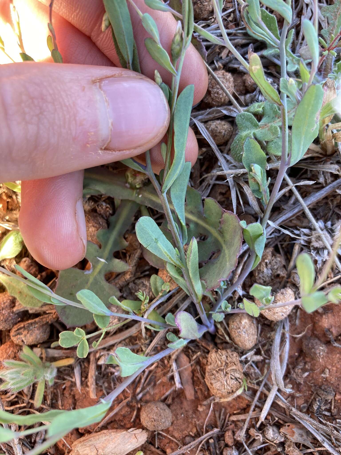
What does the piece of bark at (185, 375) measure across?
0.3 centimetres

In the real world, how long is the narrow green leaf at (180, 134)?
2.1 centimetres

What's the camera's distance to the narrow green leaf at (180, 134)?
8.5 centimetres

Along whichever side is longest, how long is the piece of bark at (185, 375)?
1.2 centimetres

